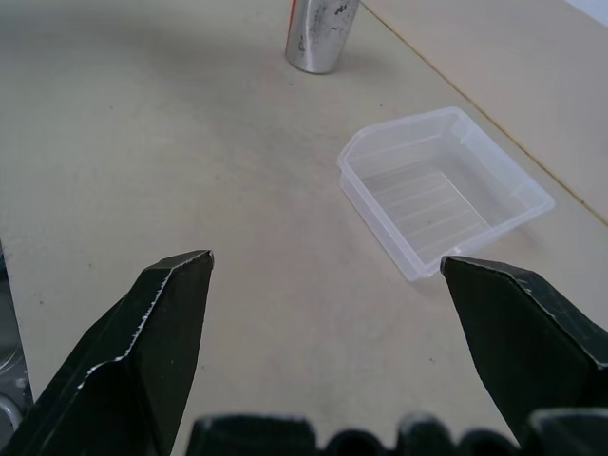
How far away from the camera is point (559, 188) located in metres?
0.32

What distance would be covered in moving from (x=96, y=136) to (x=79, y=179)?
0.125 ft

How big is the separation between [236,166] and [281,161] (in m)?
0.03

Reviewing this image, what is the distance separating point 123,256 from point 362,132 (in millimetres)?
163

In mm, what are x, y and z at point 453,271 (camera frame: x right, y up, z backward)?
(40, -11, -97)

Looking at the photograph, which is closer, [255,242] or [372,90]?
[255,242]

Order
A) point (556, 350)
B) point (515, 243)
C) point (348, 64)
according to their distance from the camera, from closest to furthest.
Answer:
point (556, 350), point (515, 243), point (348, 64)

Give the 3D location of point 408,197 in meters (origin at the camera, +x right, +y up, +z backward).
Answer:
(0.080, 0.023, -0.274)

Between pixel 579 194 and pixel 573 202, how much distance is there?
0.02 m

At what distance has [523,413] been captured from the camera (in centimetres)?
7.2

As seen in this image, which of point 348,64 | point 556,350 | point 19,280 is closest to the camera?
point 556,350

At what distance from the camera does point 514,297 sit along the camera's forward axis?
0.07m

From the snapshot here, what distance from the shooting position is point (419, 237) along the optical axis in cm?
25.3

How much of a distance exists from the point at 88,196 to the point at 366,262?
0.17m

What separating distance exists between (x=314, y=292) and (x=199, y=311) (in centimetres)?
13.0

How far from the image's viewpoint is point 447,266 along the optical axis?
0.10m

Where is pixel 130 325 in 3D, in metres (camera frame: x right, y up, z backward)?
(-0.028, -0.016, -0.062)

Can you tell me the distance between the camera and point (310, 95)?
12.73 inches

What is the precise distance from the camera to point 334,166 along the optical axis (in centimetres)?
27.9

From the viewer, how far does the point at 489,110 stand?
0.37 meters

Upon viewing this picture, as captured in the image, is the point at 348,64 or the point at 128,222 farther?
the point at 348,64

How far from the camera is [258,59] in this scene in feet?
1.11

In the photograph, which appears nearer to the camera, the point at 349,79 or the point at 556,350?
the point at 556,350
